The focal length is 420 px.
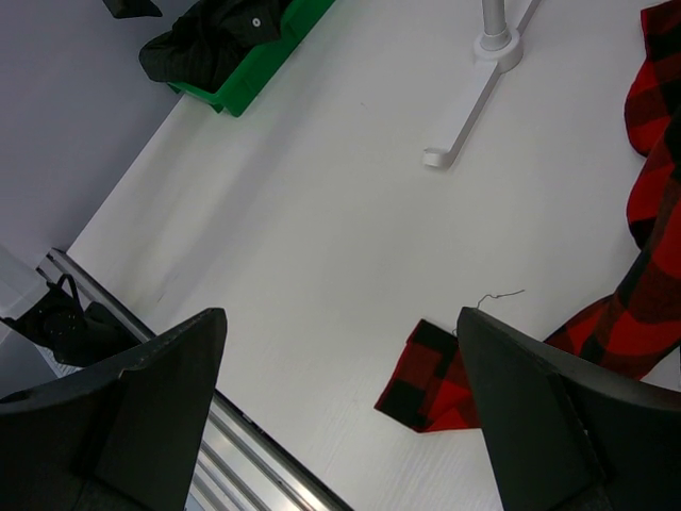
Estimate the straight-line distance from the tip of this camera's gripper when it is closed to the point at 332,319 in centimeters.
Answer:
33.0

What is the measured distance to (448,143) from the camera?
0.48m

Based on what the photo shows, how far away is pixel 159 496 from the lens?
98 millimetres

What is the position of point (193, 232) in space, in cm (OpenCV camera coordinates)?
(-23.0, -4.2, 63.1)

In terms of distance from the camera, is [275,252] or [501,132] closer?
[501,132]

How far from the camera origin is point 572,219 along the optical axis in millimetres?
413

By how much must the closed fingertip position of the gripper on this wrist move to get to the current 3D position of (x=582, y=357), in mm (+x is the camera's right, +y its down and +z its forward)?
(173, 51, 148)

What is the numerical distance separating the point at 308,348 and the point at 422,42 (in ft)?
1.51

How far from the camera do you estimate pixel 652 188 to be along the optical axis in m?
0.25

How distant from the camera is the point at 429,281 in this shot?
1.467 ft

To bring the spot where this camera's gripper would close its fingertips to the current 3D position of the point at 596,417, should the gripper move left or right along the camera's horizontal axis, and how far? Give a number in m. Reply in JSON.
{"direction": "right", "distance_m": 0.044}

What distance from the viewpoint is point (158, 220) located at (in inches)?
26.62

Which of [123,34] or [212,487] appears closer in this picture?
[212,487]

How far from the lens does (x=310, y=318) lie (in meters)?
0.49

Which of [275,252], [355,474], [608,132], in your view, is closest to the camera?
[355,474]

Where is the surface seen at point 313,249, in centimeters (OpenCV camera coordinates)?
(-3.9, -1.3, 52.6)

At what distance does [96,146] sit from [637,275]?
2.785 ft

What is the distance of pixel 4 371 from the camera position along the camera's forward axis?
0.69 metres

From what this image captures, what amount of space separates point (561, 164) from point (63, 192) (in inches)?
31.72

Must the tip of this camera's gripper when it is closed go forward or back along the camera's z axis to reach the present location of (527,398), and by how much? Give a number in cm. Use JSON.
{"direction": "back", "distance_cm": 5.5}

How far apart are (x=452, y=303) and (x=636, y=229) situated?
191 mm

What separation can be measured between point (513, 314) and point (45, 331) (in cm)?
52.0

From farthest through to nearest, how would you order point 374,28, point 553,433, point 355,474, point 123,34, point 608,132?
point 123,34
point 374,28
point 608,132
point 355,474
point 553,433

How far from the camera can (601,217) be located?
1.320 feet

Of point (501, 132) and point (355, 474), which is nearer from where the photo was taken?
point (355, 474)

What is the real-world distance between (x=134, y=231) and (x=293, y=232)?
315 millimetres

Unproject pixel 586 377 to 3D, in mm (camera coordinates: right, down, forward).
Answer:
(48, 23, 82)
